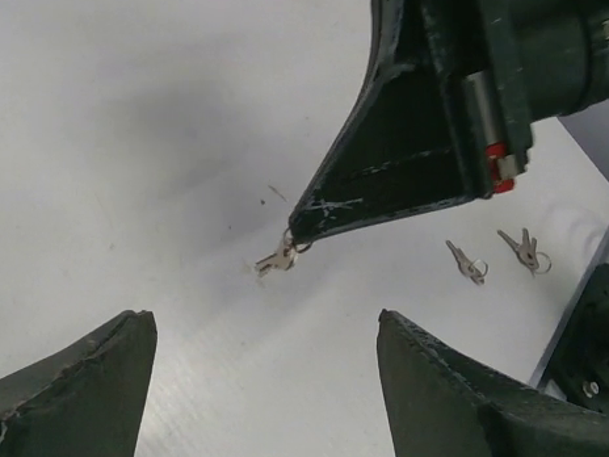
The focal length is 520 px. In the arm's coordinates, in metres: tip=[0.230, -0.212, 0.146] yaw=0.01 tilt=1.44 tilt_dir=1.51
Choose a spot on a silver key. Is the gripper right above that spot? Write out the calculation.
Silver key: at (467, 267)
Spot straight below the gripper: (133, 416)
Error right in the picture: about 0.259 m
Error up in the picture: about 0.154 m
Picture right, in the arm's axes = (cos(yaw), sin(yaw)) = (cos(0.01), sin(0.01)) = (1.000, 0.010)
Picture up, in the arm's axes = (-sin(yaw), cos(yaw)) = (-0.010, 1.000)
Move = error right * picture right + error up * picture up = 0.259 * (1.000, 0.010) + 0.154 * (-0.010, 1.000) = (0.257, 0.157) m
Target = tip + move = (0.230, -0.212) + (0.257, 0.157) = (0.487, -0.055) m
Length of the move = sqrt(0.257^2 + 0.157^2) = 0.301 m
Lined up (within 0.02 m)? 0.301 >= 0.02, so no
